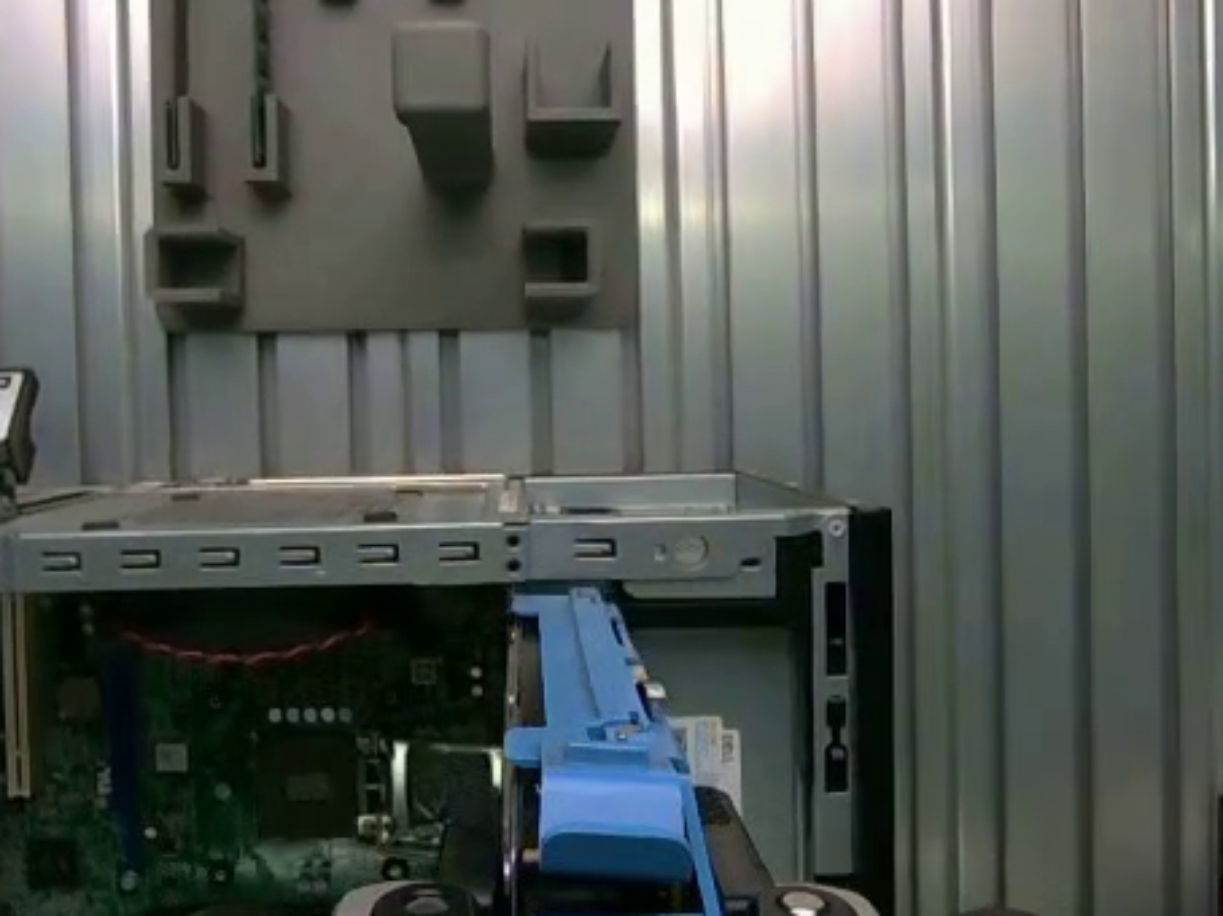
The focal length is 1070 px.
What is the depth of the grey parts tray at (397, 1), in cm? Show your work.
True span ≈ 20.2 cm
Edge pixels: (155, 71), (632, 66)
Span in the image = √((632 - 155)² + (71 - 66)²) = 477 px
Depth = focal length × true span / span in the image = 1070 × 20.2 / 477 = 45.3 cm
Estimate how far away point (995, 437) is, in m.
0.472
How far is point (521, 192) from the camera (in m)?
0.461
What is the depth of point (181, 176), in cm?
43.4
